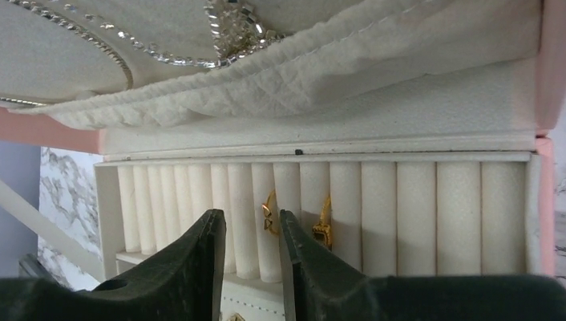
(1) Work out how far the spot at x=89, y=258 is from the camera's viewpoint. (Unit: m)
Solution: From the viewpoint of this photo, the spot at x=89, y=258 is 0.208 metres away.
(2) How far from the camera would you say the spot at x=473, y=293 is in m?
Solution: The range from the camera to the spot at x=473, y=293 is 0.033 metres.
(3) quick check: the spot at x=296, y=71 or the spot at x=159, y=239 closer to cam?
Solution: Of the spot at x=296, y=71 and the spot at x=159, y=239, the lower depth value goes to the spot at x=296, y=71.
